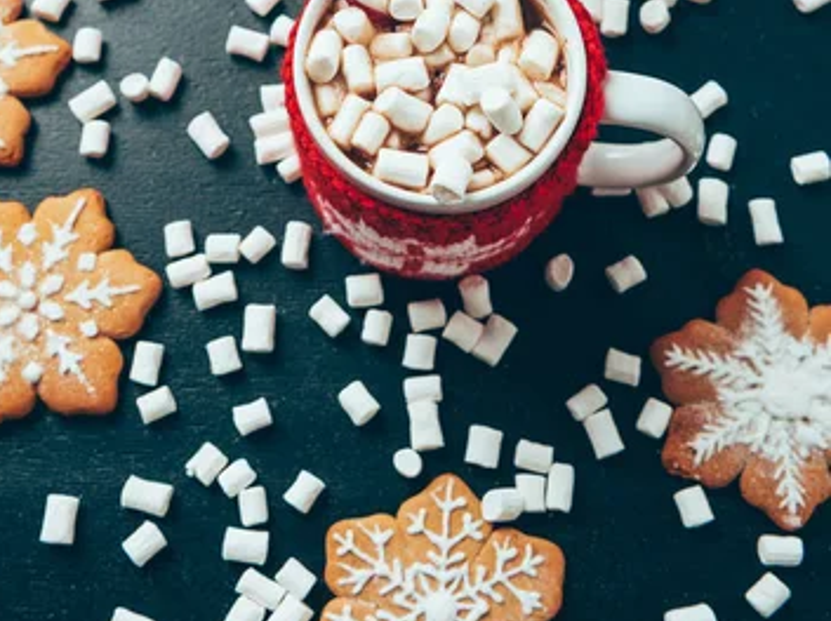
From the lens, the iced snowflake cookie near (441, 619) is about 722 mm away.
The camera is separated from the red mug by 669 mm.
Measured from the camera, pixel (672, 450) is 735 mm away.
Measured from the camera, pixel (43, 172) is 760 mm away.
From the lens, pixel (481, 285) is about 746 mm away.
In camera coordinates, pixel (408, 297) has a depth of 748 mm.
